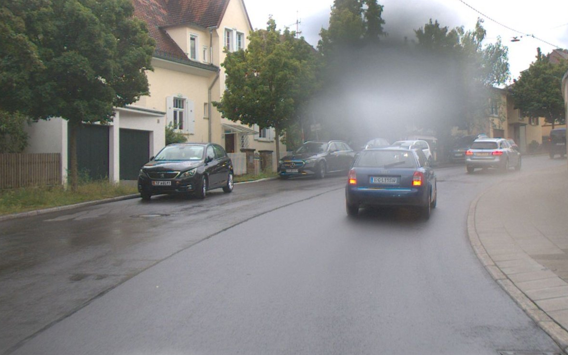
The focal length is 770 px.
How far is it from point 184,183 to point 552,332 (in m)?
14.9

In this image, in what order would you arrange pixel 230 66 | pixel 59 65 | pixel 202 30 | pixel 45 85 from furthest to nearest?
pixel 202 30, pixel 230 66, pixel 45 85, pixel 59 65

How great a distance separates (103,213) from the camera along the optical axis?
55.8ft

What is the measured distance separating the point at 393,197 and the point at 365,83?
25700 millimetres

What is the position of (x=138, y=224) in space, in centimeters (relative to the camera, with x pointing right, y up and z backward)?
(-276, -84, -1488)

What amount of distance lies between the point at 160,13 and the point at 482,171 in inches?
742

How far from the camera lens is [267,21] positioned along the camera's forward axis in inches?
1339

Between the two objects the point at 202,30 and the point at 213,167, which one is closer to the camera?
the point at 213,167

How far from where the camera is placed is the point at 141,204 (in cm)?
2003

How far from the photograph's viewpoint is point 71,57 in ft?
61.8

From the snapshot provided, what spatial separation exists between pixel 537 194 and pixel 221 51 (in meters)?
23.1

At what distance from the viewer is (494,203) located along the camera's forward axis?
18800 millimetres

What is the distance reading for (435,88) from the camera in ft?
157

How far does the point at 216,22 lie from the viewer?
131 ft

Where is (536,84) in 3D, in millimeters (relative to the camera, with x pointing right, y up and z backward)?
(22391, 7831, -67620)

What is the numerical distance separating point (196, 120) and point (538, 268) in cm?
3136

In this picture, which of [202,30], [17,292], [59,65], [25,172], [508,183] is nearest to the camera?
[17,292]

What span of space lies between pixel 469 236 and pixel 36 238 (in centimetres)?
713

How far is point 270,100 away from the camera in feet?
110

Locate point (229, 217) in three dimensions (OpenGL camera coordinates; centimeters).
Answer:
(-110, -76, -1568)

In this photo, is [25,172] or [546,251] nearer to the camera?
[546,251]

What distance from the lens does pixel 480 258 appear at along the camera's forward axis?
1049 cm

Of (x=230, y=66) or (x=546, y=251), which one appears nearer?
(x=546, y=251)
